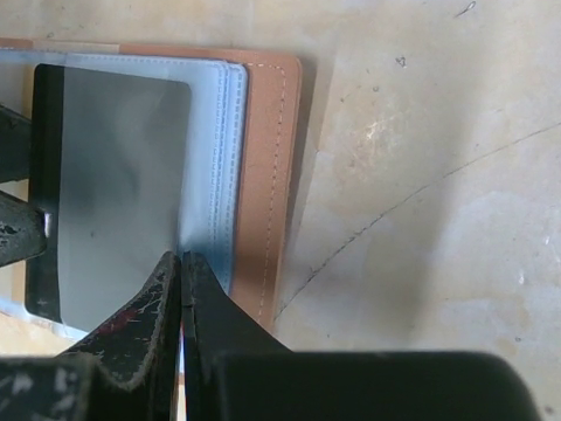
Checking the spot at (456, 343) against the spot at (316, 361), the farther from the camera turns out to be the spot at (456, 343).
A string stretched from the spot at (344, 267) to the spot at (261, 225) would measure 0.025 m.
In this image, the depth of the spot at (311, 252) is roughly 0.144 m.
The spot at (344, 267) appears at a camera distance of 0.142 m.
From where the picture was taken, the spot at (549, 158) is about 0.123 m away.
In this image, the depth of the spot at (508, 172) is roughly 0.126 m.
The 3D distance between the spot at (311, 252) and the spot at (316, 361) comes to 0.109 m.
